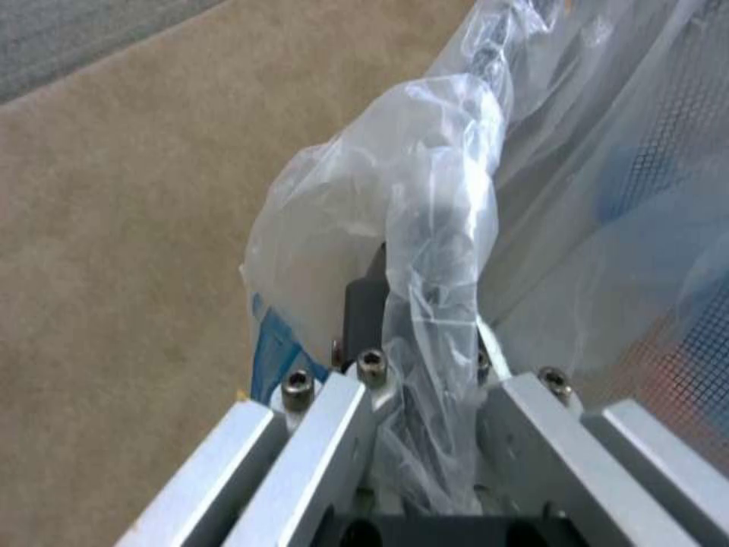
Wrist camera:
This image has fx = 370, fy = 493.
Which is closest to the camera between point column 118, row 312 and point column 219, row 477?

point column 219, row 477

Give the range difference of point column 188, row 415 relative to point column 587, row 332. Roughly is fine. Don't use digits.

twenty-two centimetres

does point column 339, row 90 exceed 40 centimetres in distance from the camera
Yes or no?

yes

How much distance separates the camera from point column 34, row 418? Roughly is fine. Don't use digits.

thirty-eight centimetres

Tell me how far into the scene point column 82, row 175 sits, measured from the camera. Roughly is fine. Don't use digits.

forty-nine centimetres

how far point column 82, row 175 from point column 34, row 418
Roughly is fine. Don't use digits.

twenty-four centimetres

